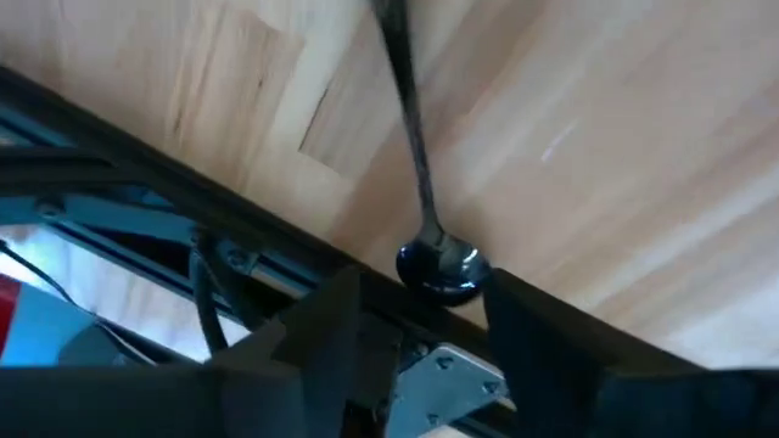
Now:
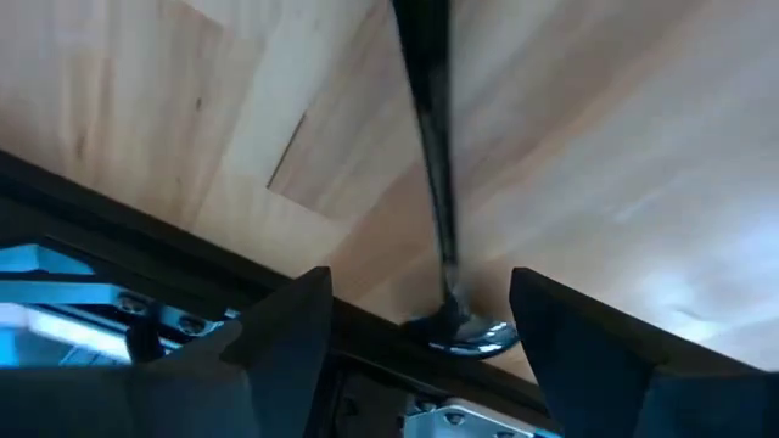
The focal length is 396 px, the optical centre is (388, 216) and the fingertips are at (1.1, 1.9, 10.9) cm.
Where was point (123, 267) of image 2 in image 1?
[197, 207]
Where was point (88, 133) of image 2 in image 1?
[185, 112]
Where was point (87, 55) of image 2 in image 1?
[195, 55]
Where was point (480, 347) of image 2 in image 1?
[460, 284]
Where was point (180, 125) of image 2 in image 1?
[246, 101]
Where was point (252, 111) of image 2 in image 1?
[293, 89]
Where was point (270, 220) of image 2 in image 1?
[299, 178]
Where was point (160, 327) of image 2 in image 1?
[214, 253]
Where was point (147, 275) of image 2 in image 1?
[213, 215]
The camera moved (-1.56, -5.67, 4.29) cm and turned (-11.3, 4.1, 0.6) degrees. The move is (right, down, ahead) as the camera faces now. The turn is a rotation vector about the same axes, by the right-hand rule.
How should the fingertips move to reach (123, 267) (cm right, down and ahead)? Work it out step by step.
Match in image 1: (197, 207)
Lens distortion: small
Corrected for the turn = (197, 207) rotated by (11.3, -4.1, -0.6) degrees = (155, 128)
Disparity in y = 128 - 267 = -139 px
Pixels from centre = 128 - 216 = -88 px
Depth = (focal length * move down - pixels from centre * move ahead) / disparity = (396 * (-5.67) - (-88) * 4.29) / (-139) = (-2245.32 - (-377.52)) / (-139) = -1867.8 / (-139) = 13.4 cm
Right of the camera = (x - centre x) * depth / focal length = (123 - 388) * 13.4 / 396 = -9.0 cm
Down from the camera = (y - centre y) * depth / focal length = (267 - 216) * 13.4 / 396 = 1.7 cm
From the fingertips = (right, down, depth) - fingertips = (-9.0, 1.7, 13.4) - (1.1, 1.9, 10.9) = (-10.1, -0.2, 2.5) cm
Between the fingers? no
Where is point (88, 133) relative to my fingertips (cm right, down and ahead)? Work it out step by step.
Match in image 1: (185, 112)
Lens distortion: small
Corrected for the turn = (185, 112) rotated by (11.3, -4.1, -0.6) degrees = (128, 19)
Disparity in y = 19 - 133 = -114 px
Pixels from centre = 19 - 216 = -197 px
Depth = (focal length * move down - pixels from centre * move ahead) / disparity = (396 * (-5.67) - (-197) * 4.29) / (-114) = (-2245.32 - (-845.13)) / (-114) = -1400.19 / (-114) = 12.3 cm
Right of the camera = (x - centre x) * depth / focal length = (88 - 388) * 12.3 / 396 = -9.3 cm
Down from the camera = (y - centre y) * depth / focal length = (133 - 216) * 12.3 / 396 = -2.6 cm
From the fingertips = (right, down, depth) - fingertips = (-9.3, -2.6, 12.3) - (1.1, 1.9, 10.9) = (-10.4, -4.5, 1.4) cm
Between the fingers? no
